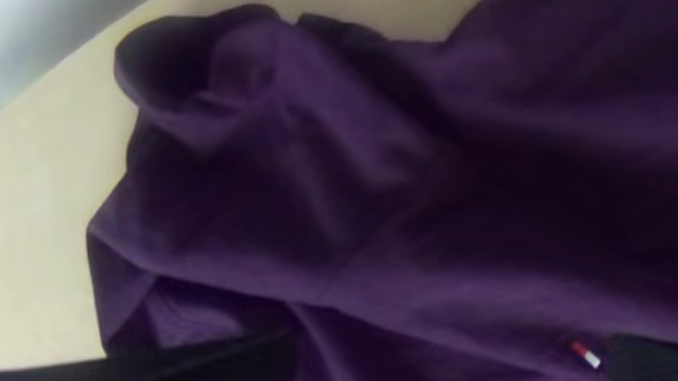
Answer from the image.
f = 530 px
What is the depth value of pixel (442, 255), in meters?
about 0.163 meters
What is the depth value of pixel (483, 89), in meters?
about 0.207 meters
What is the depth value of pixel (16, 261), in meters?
about 0.266 meters
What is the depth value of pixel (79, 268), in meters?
about 0.253 meters
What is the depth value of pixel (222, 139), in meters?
about 0.218 meters
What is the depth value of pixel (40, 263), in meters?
about 0.261 meters
